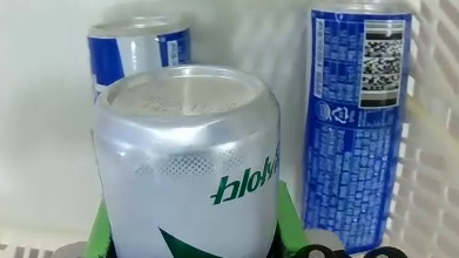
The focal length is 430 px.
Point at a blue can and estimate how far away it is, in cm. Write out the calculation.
Pixel: (137, 43)
Opposite edges: (90, 64), (188, 26)
Apparent span = √((188 − 90)² + (64 − 26)²) = 105 px
Actual span ≈ 4.9 cm
Depth = focal length × actual span ÷ apparent span = 430 × 4.9 ÷ 105 = 20.1 cm
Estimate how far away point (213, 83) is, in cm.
12.1
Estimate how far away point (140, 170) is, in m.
0.100
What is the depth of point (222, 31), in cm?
23.1
